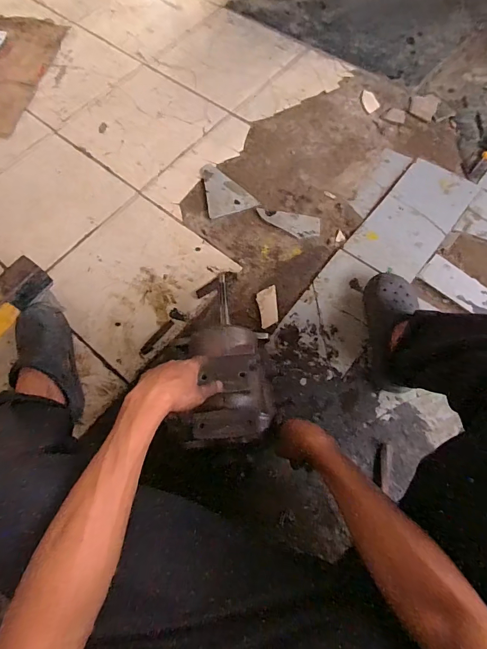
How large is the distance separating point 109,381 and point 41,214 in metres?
0.555

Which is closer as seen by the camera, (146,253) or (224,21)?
(146,253)

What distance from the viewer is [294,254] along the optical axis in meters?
0.971

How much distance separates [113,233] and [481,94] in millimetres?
1233

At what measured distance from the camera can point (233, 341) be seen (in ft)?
2.220

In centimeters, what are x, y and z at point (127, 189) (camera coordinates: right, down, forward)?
(-33.2, -38.5, 109.8)

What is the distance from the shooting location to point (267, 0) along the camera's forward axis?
1427 mm

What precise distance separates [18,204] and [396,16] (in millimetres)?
1433

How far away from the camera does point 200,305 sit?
3.097 feet

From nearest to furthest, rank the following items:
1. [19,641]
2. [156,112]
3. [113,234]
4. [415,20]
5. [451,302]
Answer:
[19,641] < [451,302] < [113,234] < [156,112] < [415,20]

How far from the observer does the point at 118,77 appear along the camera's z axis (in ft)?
4.326

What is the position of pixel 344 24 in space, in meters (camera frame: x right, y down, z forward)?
(0.363, -1.076, 1.375)

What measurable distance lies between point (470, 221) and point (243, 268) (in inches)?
23.91

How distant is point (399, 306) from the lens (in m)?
0.851

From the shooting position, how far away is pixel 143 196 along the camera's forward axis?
3.578ft

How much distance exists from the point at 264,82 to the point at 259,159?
331 mm

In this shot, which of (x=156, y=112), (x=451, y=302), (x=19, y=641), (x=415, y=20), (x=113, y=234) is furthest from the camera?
(x=415, y=20)

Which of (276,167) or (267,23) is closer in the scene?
(276,167)

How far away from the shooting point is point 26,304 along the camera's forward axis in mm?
841

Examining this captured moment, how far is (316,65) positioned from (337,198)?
54.8 centimetres

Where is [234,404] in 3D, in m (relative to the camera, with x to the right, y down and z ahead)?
(-0.015, 0.132, 0.638)

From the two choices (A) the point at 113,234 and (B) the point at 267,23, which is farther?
(B) the point at 267,23

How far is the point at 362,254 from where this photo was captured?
0.979 m
